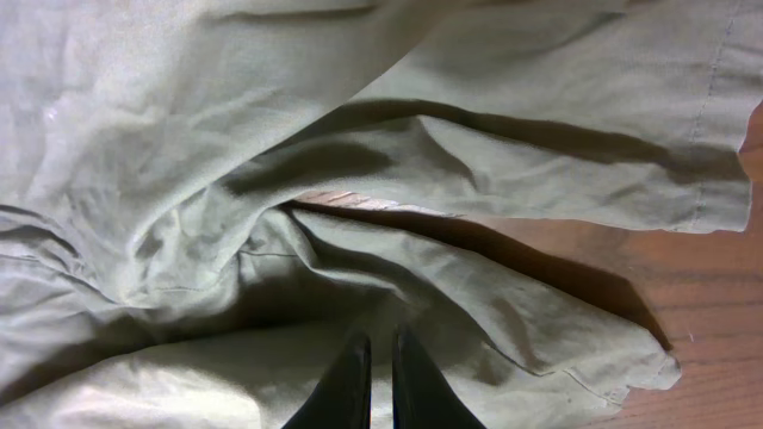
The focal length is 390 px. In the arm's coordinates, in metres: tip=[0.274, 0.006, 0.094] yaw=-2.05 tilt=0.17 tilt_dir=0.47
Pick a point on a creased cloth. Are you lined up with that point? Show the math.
Creased cloth: at (239, 142)
Spot straight below the gripper: (409, 214)
Error right in the picture ≈ -0.078 m
Error up in the picture ≈ 0.037 m
Picture right, in the arm's axes = (cos(yaw), sin(yaw)) = (cos(-2.05), sin(-2.05)) = (-0.461, -0.887)
Picture up, in the arm's axes = (-sin(yaw), cos(yaw)) = (0.887, -0.461)
Move = error right * picture right + error up * picture up = -0.078 * (-0.461, -0.887) + 0.037 * (0.887, -0.461) = (0.069, 0.052) m
New position = tip + move = (0.274, 0.006) + (0.069, 0.052) = (0.343, 0.058) m
Distance to move = sqrt(0.069^2 + 0.052^2) = 0.086 m
Lined up (within 0.02 m)? 0.086 >= 0.02, so no
